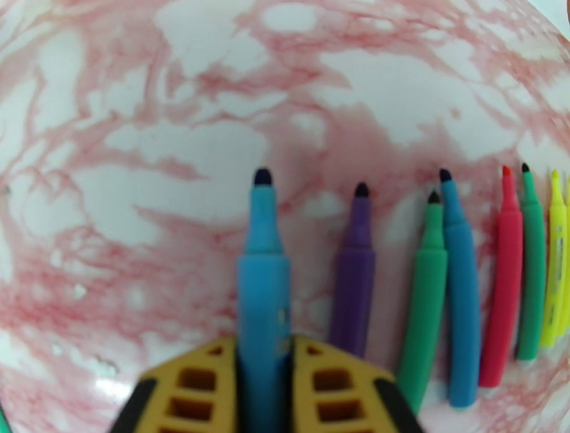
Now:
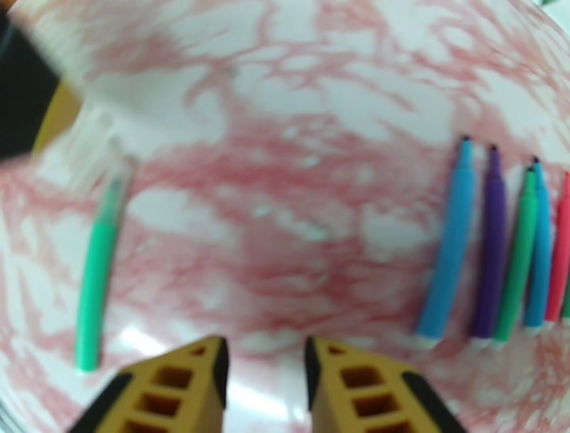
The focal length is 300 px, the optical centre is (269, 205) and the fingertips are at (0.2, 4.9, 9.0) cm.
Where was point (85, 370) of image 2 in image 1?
out of view
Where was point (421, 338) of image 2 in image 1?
out of view
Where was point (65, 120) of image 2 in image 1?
out of view
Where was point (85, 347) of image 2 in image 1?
out of view
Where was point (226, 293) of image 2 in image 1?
[66, 421]
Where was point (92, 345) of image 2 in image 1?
out of view
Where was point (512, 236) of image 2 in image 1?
[403, 312]
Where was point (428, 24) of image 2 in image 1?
[236, 16]
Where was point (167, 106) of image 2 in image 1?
out of view
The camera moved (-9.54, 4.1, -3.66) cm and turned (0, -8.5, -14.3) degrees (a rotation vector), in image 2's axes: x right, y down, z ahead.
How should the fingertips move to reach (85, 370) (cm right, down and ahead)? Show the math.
Same point in image 1: out of view, so can't triangulate
Depth ≈ 12.7 cm
Right of the camera ≈ -10.8 cm
Down from the camera ≈ 9.8 cm
From the fingertips = (right, down, depth) − fingertips = (-10.8, 9.8, 12.7) − (0.2, 4.9, 9.0) = (-11.0, 4.9, 3.7) cm
Between the fingers? no
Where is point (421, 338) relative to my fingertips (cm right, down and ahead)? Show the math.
Same point in image 1: out of view, so can't triangulate
Depth ≈ 12.8 cm
Right of the camera ≈ 8.0 cm
Down from the camera ≈ 7.0 cm
From the fingertips = (right, down, depth) − fingertips = (8.0, 7.0, 12.8) − (0.2, 4.9, 9.0) = (7.8, 2.1, 3.8) cm
Between the fingers? no
